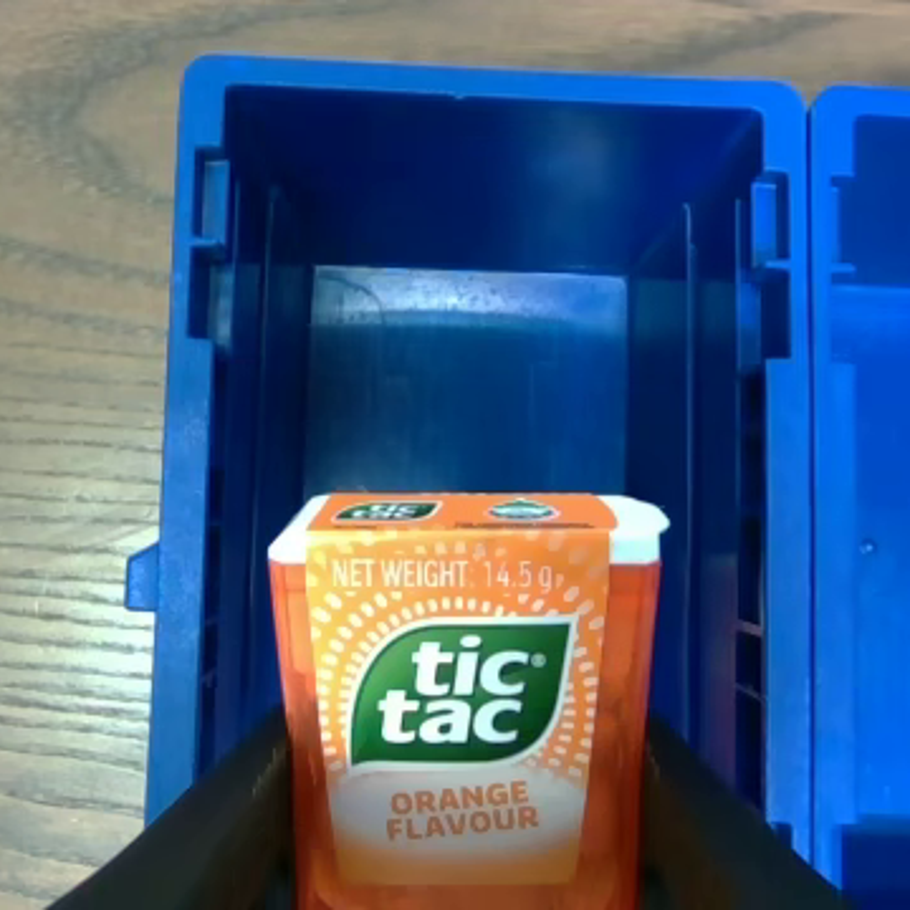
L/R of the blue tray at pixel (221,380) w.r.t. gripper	Left
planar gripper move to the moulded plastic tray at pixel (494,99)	2 millimetres to the right, 68 millimetres up
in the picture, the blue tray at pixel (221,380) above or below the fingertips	Above
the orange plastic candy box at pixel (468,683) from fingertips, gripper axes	2 millimetres to the right, 21 millimetres up, 10 millimetres back
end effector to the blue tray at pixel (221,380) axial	47 millimetres
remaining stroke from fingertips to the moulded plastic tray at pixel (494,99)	70 millimetres
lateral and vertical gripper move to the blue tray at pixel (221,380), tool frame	39 millimetres to the left, 29 millimetres up
